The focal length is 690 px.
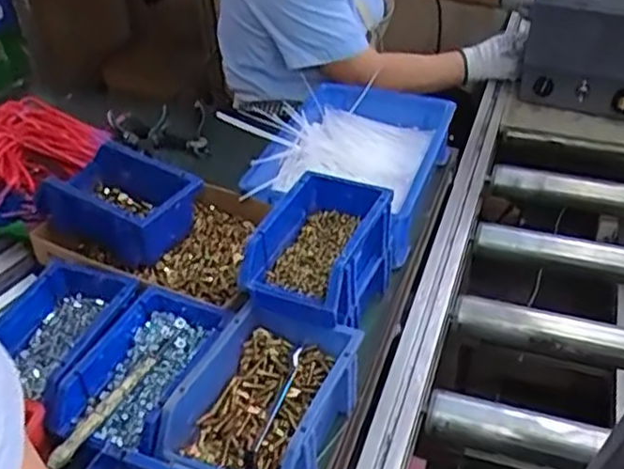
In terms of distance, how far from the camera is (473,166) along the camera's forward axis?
1.051 metres

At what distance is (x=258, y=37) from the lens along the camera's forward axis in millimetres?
1199

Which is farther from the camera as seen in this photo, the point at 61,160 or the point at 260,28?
the point at 260,28

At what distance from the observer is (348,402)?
2.101ft

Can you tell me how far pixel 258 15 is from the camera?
116.9cm

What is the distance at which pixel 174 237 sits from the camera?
2.579ft

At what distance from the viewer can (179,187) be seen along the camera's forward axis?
0.778m

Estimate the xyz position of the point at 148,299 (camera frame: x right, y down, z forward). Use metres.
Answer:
(-0.162, 0.065, 0.699)

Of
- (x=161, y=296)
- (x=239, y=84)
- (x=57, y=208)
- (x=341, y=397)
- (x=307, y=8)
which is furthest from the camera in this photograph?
(x=239, y=84)

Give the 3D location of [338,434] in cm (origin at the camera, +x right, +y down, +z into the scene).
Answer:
(2.4, 18.5, 63.8)

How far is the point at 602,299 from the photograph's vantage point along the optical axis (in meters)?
0.890

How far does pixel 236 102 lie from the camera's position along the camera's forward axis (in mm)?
1329

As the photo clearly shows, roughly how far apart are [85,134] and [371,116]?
1.326 feet

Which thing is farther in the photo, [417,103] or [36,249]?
[417,103]

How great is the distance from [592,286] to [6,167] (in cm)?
76.8

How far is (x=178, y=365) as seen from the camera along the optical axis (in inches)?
26.24

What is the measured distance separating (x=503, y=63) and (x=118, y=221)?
75.8cm

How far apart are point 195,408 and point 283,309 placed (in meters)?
0.118

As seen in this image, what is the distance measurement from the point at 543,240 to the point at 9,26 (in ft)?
6.680

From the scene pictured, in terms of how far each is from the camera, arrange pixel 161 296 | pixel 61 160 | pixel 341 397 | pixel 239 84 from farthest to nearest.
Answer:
pixel 239 84 > pixel 61 160 > pixel 161 296 > pixel 341 397

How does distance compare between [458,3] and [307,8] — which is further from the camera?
[458,3]

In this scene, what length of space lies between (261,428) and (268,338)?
3.67 inches

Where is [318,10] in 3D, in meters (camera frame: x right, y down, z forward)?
(0.011, -0.359, 1.112)
